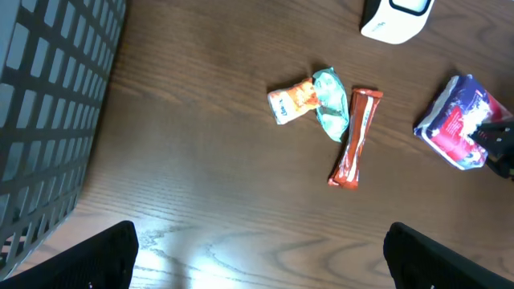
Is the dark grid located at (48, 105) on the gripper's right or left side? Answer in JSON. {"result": "left"}
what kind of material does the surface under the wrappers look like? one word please wood
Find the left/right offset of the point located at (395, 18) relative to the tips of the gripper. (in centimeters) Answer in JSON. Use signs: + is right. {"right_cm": 21.5}
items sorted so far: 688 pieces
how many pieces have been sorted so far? 688 pieces
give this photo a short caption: scattered wrappers beside a basket
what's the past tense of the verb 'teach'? taught
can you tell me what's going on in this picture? a few colourful wrappers and packets lie on a dark wooden surface, with a grey plastic basket on the left and dark gripper tips at the bottom corners.
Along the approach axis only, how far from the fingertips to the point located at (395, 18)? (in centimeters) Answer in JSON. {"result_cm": 38.2}
